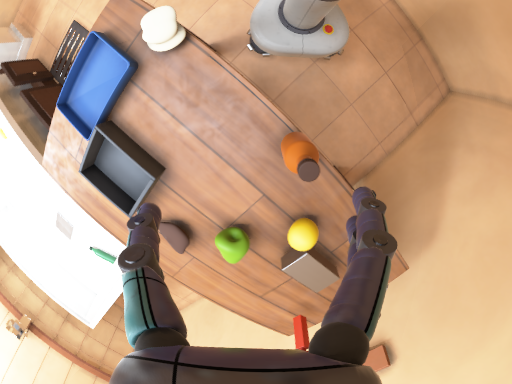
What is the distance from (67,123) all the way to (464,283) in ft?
3.873

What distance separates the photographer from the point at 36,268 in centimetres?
127.7

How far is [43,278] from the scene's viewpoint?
1290 millimetres

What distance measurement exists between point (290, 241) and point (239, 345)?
1.023 m

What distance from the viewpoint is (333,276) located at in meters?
0.443

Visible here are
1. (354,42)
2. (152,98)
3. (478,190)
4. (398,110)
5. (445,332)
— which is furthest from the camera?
(398,110)

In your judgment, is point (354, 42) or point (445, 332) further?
point (354, 42)

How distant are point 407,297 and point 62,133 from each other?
1131 millimetres

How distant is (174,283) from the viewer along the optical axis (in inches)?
68.36

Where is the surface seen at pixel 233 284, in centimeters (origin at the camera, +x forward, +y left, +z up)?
(53.4, 6.0, -24.5)

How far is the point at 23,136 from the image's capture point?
0.613 metres

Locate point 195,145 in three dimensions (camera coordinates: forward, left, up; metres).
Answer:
(0.366, 0.107, 0.082)

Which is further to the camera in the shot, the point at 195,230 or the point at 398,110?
the point at 398,110

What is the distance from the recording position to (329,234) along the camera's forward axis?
44.8 cm

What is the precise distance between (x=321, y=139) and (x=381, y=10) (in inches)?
34.41

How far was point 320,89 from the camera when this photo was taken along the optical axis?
998mm

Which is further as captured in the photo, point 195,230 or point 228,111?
point 195,230

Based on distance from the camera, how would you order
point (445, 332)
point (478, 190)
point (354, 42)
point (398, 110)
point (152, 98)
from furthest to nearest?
point (398, 110) → point (354, 42) → point (478, 190) → point (445, 332) → point (152, 98)

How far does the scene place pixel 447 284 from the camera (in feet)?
1.524

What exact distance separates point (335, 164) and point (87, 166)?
46.04 inches

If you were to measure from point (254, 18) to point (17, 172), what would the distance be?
2210 millimetres

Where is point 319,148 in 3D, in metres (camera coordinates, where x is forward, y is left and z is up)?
(1.148, -0.353, 0.242)

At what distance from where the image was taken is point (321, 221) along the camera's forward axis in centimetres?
43.3
